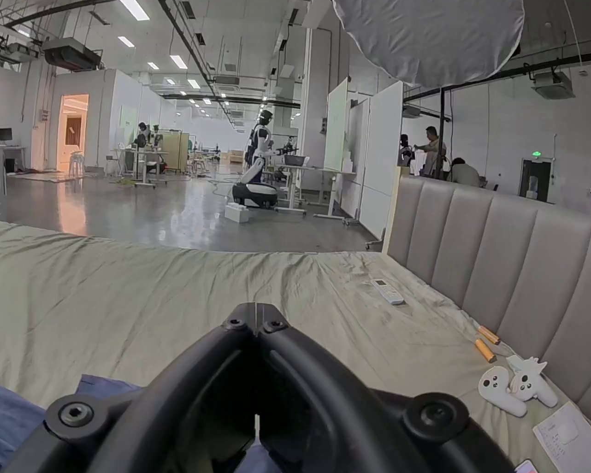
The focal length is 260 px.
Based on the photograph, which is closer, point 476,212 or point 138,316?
point 138,316

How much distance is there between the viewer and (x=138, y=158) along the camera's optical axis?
5.281 metres

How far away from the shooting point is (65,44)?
320.9 centimetres

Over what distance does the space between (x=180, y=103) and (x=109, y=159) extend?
8.542ft

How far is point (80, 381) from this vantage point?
29.6 centimetres

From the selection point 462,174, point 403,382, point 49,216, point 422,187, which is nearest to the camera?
point 403,382

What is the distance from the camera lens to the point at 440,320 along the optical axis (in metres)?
0.649

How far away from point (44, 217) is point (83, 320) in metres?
3.230

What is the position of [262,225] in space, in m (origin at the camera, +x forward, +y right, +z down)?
(3.225, -0.400, -0.131)

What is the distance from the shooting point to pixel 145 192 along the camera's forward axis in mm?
4305

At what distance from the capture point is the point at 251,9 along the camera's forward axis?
15.939 ft

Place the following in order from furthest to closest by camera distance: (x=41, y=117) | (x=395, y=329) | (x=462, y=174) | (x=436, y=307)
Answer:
(x=41, y=117) → (x=462, y=174) → (x=436, y=307) → (x=395, y=329)

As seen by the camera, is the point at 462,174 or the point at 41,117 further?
the point at 41,117

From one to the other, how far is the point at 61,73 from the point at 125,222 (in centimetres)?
651.6

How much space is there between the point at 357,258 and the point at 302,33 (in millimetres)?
6964

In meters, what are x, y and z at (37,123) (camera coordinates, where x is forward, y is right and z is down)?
(4.089, -6.787, -2.732)

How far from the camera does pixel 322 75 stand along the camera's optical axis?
5.318m

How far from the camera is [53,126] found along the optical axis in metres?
4.611

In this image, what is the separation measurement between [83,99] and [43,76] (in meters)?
1.480

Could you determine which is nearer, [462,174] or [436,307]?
[436,307]

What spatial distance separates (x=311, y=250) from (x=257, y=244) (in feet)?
1.748

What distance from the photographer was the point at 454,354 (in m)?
0.510

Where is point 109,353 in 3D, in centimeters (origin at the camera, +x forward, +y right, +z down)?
(38.5, -33.6, 24.1)
